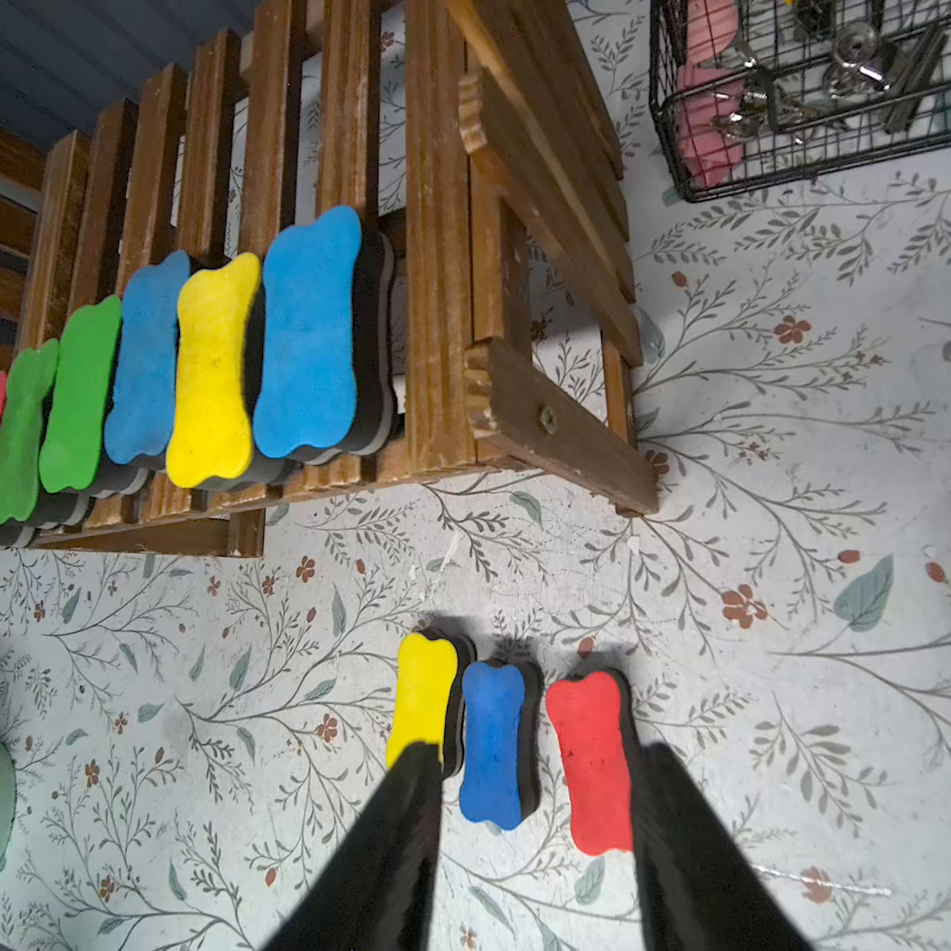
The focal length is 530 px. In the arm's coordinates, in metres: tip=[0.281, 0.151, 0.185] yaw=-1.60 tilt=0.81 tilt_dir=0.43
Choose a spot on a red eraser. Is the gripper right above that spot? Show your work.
Red eraser: at (588, 704)
Going straight down, the gripper lands at: (703, 671)
Gap right in the picture ~ -0.051 m
Gap up in the picture ~ -0.014 m
Picture right, in the arm's axes = (cos(yaw), sin(yaw)) = (cos(-1.60), sin(-1.60)) = (-0.029, -1.000)
Picture up, in the arm's axes = (-sin(yaw), cos(yaw)) = (1.000, -0.029)
Move = gap right * picture right + gap up * picture up = -0.051 * (-0.029, -1.000) + (-0.014) * (1.000, -0.029) = (-0.013, 0.051) m
Target = tip + move = (0.281, 0.151) + (-0.013, 0.051) = (0.268, 0.202) m
Length of the move = sqrt((-0.013)**2 + 0.051**2) = 0.053 m
Lined up (within 0.02 m)? 0.053 >= 0.02, so no
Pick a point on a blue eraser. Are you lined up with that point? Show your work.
Blue eraser: at (139, 427)
Going straight down, the gripper lands at: (703, 671)
Gap right in the picture ~ -0.160 m
Gap up in the picture ~ 0.082 m
Picture right, in the arm's axes = (cos(yaw), sin(yaw)) = (cos(-1.60), sin(-1.60)) = (-0.029, -1.000)
Picture up, in the arm's axes = (-sin(yaw), cos(yaw)) = (1.000, -0.029)
Move = gap right * picture right + gap up * picture up = -0.160 * (-0.029, -1.000) + 0.082 * (1.000, -0.029) = (0.087, 0.158) m
Target = tip + move = (0.281, 0.151) + (0.087, 0.158) = (0.368, 0.309) m
Length of the move = sqrt(0.087**2 + 0.158**2) = 0.180 m
Lined up (within 0.02 m)? 0.180 >= 0.02, so no
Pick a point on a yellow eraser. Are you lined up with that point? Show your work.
Yellow eraser: at (212, 427)
Going straight down, the gripper lands at: (703, 671)
Gap right in the picture ~ -0.117 m
Gap up in the picture ~ 0.077 m
Picture right, in the arm's axes = (cos(yaw), sin(yaw)) = (cos(-1.60), sin(-1.60)) = (-0.029, -1.000)
Picture up, in the arm's axes = (-sin(yaw), cos(yaw)) = (1.000, -0.029)
Move = gap right * picture right + gap up * picture up = -0.117 * (-0.029, -1.000) + 0.077 * (1.000, -0.029) = (0.080, 0.115) m
Target = tip + move = (0.281, 0.151) + (0.080, 0.115) = (0.361, 0.266) m
Length of the move = sqrt(0.080**2 + 0.115**2) = 0.140 m
Lined up (within 0.02 m)? 0.140 >= 0.02, so no
